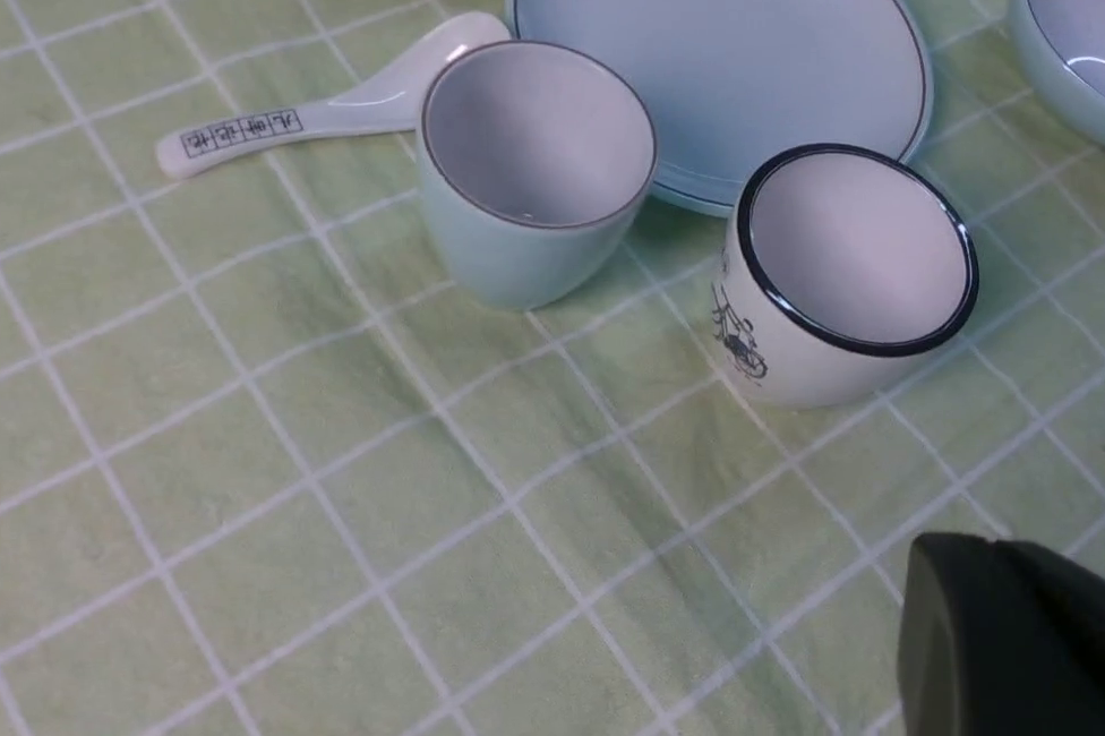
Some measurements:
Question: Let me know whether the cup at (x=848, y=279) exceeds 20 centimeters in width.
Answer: nope

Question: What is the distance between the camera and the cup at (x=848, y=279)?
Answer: 34.4 centimeters

